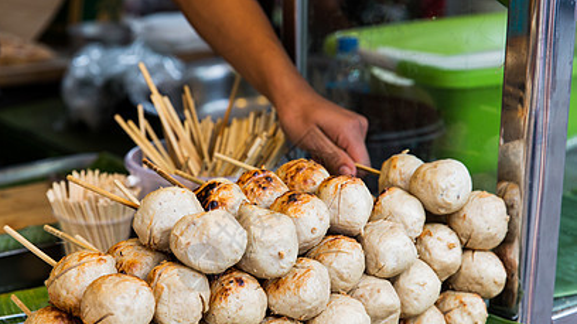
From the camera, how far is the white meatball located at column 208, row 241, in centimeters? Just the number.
74.9
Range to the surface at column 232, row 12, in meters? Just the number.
1.148
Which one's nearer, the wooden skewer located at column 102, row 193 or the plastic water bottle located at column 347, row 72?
wooden skewer
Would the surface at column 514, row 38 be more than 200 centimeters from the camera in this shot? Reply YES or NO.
NO
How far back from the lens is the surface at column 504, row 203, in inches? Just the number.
34.5
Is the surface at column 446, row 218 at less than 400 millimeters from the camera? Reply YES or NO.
NO
